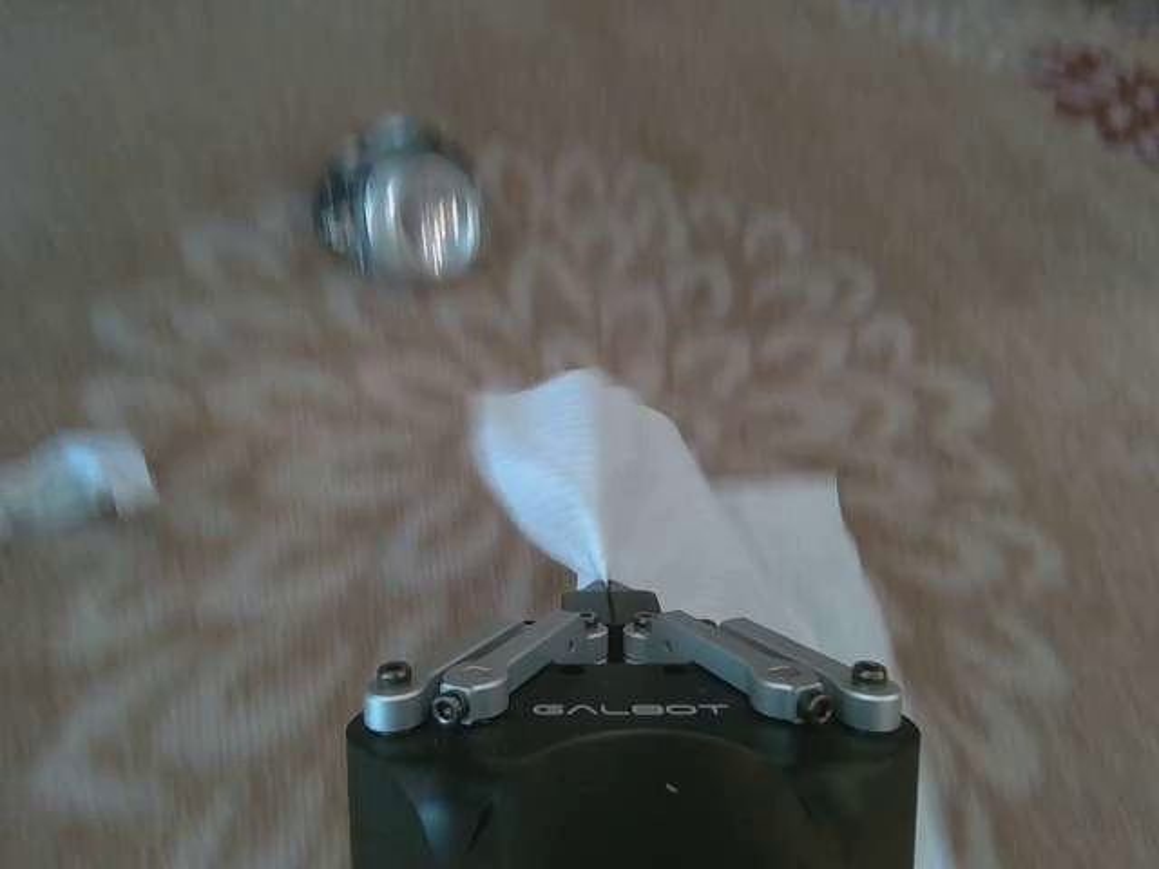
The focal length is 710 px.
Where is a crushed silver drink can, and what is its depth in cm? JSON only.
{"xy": [395, 207], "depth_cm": 33.4}
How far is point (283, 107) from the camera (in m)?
0.428
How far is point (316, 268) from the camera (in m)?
0.362
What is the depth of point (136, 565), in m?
0.263
